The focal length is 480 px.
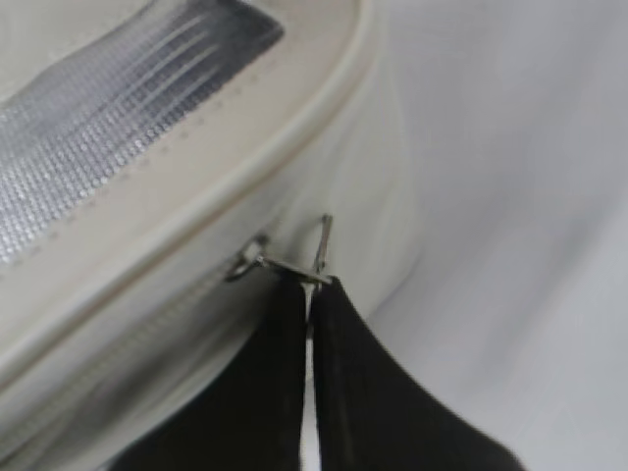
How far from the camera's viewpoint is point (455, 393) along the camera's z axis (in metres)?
0.175

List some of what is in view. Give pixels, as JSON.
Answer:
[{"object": "zipper", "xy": [147, 334]}]

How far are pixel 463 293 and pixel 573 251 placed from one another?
0.136 ft

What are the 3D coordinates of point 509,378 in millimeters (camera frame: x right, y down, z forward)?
(69, 57, 172)

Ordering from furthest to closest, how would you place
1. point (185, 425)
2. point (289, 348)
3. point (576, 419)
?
point (576, 419), point (289, 348), point (185, 425)

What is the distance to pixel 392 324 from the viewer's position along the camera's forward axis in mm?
187

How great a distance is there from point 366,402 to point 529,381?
0.125 m

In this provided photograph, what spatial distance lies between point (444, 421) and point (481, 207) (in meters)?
0.136

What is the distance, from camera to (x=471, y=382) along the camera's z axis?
17.5cm

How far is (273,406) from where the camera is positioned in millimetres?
69

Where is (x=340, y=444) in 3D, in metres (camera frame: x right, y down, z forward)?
(0.003, 0.028, 0.060)

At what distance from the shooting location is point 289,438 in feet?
0.203

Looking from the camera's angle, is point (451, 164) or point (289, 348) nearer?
point (289, 348)

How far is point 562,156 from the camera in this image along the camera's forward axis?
18.4 centimetres

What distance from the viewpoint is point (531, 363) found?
17.1cm

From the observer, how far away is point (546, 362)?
0.170 meters

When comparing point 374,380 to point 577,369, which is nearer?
point 374,380
